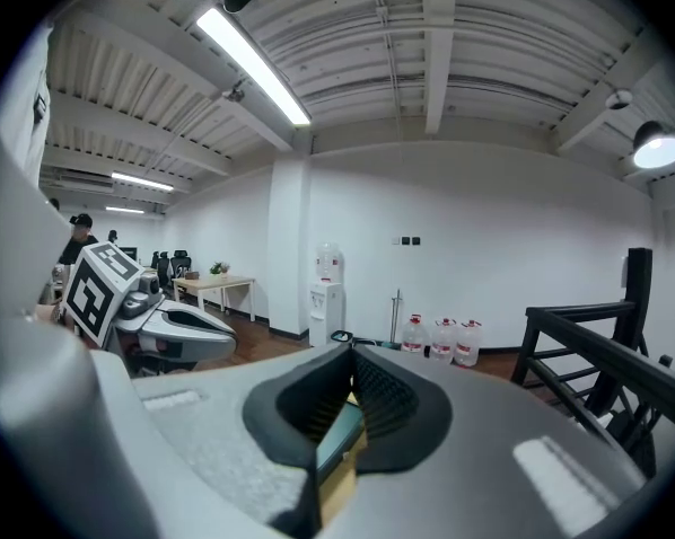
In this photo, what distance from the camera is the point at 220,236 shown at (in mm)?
2861

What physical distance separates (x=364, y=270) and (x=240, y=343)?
1.780 meters

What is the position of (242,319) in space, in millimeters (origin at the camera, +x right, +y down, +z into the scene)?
(-1613, 847, 2656)

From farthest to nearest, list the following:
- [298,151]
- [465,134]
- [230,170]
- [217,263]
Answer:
[230,170] > [217,263] > [298,151] > [465,134]

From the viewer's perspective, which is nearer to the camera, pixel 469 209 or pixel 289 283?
pixel 469 209

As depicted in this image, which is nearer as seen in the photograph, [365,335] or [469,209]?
[469,209]

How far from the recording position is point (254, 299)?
263.9 cm

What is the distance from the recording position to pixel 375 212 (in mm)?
1841

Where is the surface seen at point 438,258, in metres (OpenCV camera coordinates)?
(1.079, -0.111, 1.639)

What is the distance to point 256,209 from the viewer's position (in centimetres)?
247.2

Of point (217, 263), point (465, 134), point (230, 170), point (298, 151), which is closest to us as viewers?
point (465, 134)

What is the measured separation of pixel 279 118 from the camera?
1588mm

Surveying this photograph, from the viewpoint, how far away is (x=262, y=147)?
2.325m

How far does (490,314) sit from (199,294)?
3402 mm

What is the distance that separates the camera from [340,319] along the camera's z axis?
1.984 meters

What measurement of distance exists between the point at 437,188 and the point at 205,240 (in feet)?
13.493

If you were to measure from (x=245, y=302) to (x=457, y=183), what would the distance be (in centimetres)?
350.6

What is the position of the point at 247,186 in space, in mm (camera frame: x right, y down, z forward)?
(-1518, -1367, 2525)

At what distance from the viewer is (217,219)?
2882 millimetres

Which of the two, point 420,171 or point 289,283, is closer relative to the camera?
point 420,171

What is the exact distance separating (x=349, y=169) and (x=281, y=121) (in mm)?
1046

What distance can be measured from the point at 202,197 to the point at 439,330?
4857mm

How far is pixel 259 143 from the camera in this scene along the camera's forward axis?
2.218 meters
